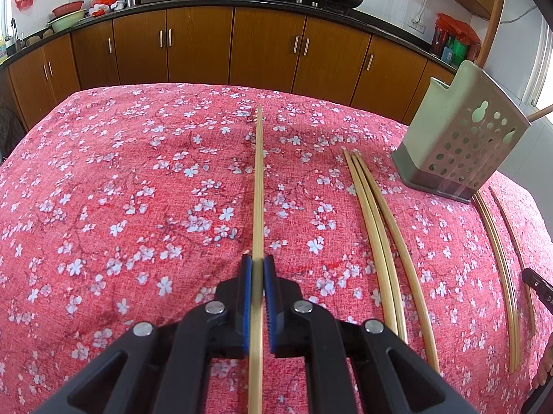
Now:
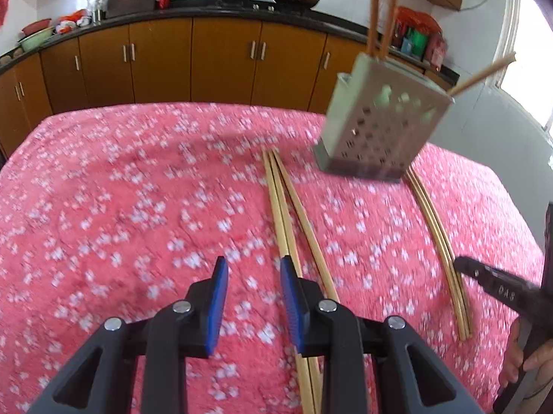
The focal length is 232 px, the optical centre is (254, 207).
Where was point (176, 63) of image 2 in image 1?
[216, 52]
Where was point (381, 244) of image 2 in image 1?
[463, 274]
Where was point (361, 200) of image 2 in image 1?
[444, 222]
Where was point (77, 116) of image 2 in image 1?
[111, 91]
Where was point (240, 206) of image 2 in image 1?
[331, 221]
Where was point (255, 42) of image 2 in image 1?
[299, 37]
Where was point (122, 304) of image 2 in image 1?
hidden
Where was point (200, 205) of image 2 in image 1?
[282, 215]
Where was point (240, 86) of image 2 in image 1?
[281, 81]
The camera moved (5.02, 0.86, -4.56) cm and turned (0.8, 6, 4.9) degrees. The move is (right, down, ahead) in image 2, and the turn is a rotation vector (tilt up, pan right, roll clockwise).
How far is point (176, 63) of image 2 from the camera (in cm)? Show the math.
Match in image 1: (216, 52)
Lens distortion: too large to triangulate
Depth by eye ≈ 108.1 cm
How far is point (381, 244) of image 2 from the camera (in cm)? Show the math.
Match in image 1: (463, 274)
Lens distortion: too large to triangulate
Depth by eye ≈ 19.6 cm
